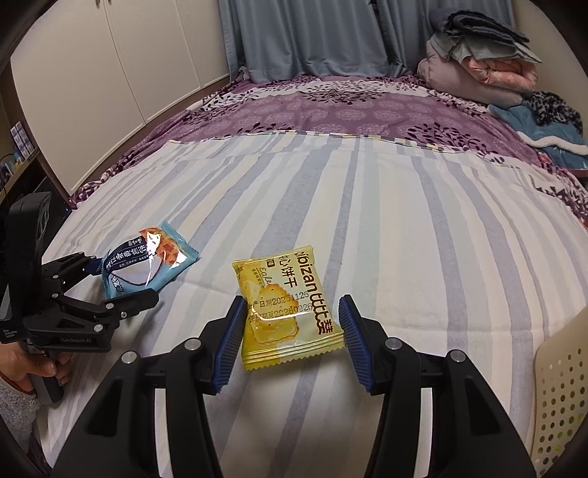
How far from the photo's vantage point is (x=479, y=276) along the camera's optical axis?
143mm

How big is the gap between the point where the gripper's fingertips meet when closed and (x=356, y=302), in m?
0.051

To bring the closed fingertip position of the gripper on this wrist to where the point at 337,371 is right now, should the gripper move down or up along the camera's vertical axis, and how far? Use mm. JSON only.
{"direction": "down", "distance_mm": 44}

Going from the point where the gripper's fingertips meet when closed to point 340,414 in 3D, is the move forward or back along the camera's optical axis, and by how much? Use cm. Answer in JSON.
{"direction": "back", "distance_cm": 2.5}

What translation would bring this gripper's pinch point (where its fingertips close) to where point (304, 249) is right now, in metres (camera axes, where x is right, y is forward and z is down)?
(0.006, 0.012, -0.032)

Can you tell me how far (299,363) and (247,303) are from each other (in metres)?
0.056

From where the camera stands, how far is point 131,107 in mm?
612

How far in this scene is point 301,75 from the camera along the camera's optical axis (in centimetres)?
109.8

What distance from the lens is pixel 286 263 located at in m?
0.133

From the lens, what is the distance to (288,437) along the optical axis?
0.098 metres

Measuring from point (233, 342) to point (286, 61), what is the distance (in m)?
1.418

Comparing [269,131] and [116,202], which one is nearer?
[116,202]

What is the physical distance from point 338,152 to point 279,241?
0.210 meters

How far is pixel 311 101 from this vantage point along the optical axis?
0.722 m

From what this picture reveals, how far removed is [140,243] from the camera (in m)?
0.189

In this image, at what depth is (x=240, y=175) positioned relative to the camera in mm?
320

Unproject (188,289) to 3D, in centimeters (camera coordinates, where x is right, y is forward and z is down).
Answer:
(-9.3, 18.4, 4.2)

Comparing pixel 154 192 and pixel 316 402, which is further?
pixel 154 192

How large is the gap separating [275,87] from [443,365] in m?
1.262

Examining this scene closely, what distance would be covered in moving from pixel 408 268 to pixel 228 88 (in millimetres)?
1393

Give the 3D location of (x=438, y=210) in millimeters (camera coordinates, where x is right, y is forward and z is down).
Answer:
(156, 205, -34)

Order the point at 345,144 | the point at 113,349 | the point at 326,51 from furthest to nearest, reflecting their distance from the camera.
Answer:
the point at 326,51 → the point at 345,144 → the point at 113,349

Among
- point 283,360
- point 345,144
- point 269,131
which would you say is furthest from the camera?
point 269,131

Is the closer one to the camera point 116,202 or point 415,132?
point 116,202

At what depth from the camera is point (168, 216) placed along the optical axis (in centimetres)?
27.3

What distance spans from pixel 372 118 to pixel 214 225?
580 mm

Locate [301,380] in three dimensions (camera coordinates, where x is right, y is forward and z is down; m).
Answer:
(0.005, 0.123, 0.087)
